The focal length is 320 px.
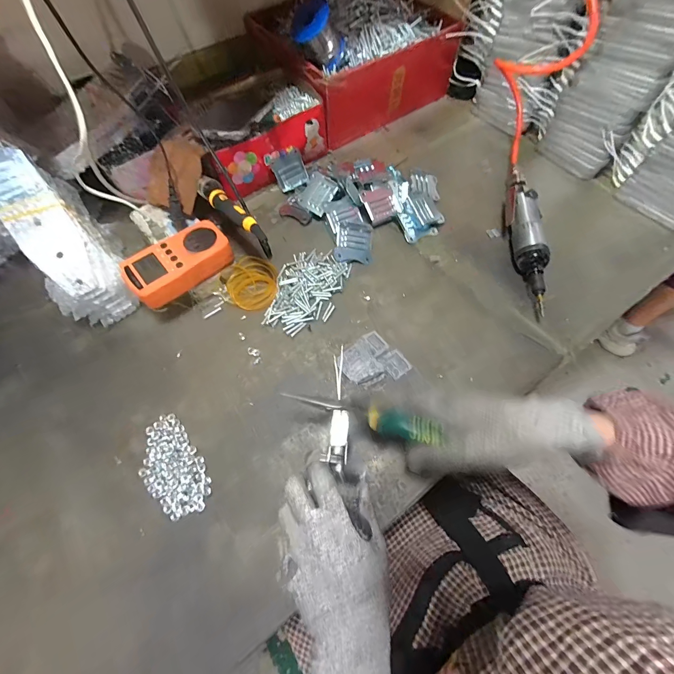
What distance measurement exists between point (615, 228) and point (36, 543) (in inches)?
33.70

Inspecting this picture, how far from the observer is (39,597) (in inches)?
11.79

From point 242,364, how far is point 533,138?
25.21 inches

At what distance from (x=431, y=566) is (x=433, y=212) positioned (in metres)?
0.481

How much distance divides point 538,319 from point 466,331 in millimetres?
100

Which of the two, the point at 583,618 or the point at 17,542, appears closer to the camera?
the point at 583,618

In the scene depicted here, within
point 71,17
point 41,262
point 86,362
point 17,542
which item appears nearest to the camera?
point 17,542

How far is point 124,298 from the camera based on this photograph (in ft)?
1.380

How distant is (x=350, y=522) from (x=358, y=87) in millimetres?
614

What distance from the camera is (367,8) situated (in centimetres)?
56.1

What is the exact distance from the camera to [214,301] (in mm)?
440

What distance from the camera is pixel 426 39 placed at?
522 mm

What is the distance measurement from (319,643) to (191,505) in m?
0.175

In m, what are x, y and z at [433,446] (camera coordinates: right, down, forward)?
(0.086, 0.098, 0.284)

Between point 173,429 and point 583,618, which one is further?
point 173,429

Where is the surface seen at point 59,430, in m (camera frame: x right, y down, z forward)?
(-0.313, 0.106, 0.359)

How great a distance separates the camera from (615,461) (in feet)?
0.866

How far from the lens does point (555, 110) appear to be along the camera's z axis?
513mm

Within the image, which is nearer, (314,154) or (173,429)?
(173,429)

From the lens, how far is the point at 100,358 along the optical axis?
40.2cm

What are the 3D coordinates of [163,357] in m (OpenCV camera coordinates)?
(-0.221, 0.026, 0.405)

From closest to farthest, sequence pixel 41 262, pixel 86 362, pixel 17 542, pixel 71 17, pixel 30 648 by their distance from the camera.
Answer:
pixel 30 648 → pixel 17 542 → pixel 41 262 → pixel 86 362 → pixel 71 17

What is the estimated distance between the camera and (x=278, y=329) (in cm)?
42.1
